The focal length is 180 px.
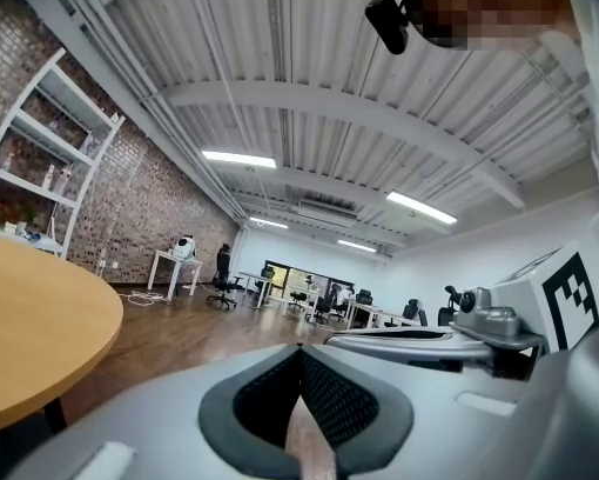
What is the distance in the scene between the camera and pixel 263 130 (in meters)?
2.52

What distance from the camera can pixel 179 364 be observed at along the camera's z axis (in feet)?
3.55

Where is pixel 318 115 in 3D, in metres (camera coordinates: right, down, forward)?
(0.250, -1.609, 2.058)

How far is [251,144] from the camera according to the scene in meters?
2.89

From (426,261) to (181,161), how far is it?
575.6cm

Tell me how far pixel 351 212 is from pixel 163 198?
153.34 inches

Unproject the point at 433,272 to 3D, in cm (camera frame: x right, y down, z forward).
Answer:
(303.8, 67.7, 338.8)

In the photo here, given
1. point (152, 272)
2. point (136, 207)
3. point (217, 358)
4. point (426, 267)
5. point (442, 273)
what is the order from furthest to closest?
point (426, 267), point (442, 273), point (152, 272), point (136, 207), point (217, 358)

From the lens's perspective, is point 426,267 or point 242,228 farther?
point 242,228

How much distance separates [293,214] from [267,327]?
9.995ft

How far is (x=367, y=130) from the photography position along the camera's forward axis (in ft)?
6.70

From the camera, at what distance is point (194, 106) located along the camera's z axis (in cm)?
215.9

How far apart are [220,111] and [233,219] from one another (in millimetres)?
3662

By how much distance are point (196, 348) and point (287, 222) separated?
4333 millimetres

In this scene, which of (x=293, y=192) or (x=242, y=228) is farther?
(x=242, y=228)

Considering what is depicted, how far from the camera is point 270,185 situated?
4.21 m

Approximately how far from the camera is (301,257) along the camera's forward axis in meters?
5.36

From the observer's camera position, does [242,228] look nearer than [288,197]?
No

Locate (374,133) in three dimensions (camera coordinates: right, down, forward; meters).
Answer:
(0.969, -1.408, 2.064)

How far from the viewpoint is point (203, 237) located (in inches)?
173.94

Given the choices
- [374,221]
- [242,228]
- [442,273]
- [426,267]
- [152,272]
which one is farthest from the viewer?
[242,228]

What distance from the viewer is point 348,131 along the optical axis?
7.086 ft

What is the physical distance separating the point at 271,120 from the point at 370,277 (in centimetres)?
482.5
